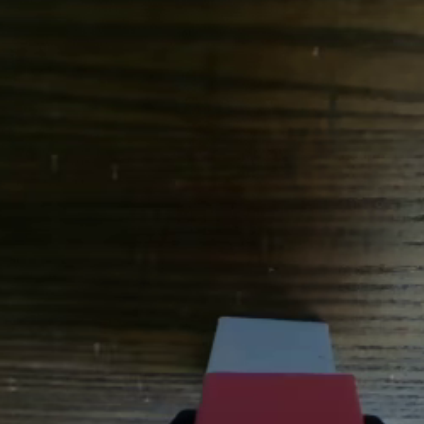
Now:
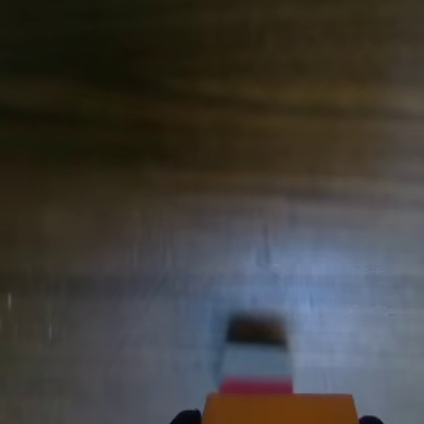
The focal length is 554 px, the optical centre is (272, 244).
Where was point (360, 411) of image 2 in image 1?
out of view
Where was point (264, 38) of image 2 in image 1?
out of view
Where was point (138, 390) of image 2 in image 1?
[79, 389]
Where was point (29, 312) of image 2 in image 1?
out of view
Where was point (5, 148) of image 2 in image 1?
out of view
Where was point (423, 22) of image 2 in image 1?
out of view
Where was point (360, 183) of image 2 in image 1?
out of view
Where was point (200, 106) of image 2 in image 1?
out of view
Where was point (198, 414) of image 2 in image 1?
on the gripper
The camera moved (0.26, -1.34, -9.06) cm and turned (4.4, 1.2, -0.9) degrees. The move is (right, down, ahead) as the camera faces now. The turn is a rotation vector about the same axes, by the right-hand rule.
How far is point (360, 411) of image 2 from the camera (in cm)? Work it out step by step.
In image 1: out of view, so can't triangulate
Depth ≈ 22.6 cm
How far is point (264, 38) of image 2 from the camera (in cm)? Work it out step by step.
In image 1: out of view, so can't triangulate
Depth ≈ 19.4 cm
